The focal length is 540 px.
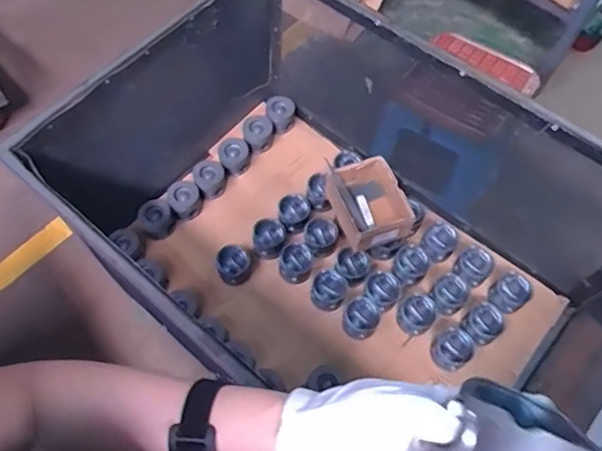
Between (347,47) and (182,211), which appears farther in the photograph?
(347,47)

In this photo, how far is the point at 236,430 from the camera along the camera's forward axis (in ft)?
1.21

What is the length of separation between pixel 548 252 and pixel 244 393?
1319 mm

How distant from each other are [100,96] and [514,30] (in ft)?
5.50

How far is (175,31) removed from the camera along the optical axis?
3.857ft

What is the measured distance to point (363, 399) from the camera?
0.34m

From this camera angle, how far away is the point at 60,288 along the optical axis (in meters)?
1.56

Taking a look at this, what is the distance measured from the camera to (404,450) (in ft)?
1.15

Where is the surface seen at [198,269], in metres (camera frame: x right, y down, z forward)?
(-0.262, 0.113, 1.367)

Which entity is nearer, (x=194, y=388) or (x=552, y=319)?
(x=194, y=388)

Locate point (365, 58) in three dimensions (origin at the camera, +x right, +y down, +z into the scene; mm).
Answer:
(222, -583, 1912)

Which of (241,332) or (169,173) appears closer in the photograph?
(241,332)

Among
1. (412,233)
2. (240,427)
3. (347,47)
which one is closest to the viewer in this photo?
(240,427)

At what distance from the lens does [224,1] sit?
124.1cm

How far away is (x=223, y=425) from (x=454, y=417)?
5.99 inches

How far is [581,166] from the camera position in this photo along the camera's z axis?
4.587ft

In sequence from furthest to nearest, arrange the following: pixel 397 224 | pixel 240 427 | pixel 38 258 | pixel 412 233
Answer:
1. pixel 38 258
2. pixel 412 233
3. pixel 397 224
4. pixel 240 427

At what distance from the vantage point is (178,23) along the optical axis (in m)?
1.17

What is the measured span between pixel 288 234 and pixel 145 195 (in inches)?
16.17

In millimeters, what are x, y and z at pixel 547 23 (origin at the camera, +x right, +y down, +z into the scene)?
(918, -757, 2088)

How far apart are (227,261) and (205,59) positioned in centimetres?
50.0

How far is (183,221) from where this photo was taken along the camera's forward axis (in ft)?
4.67

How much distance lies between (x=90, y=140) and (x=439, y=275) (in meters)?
0.92
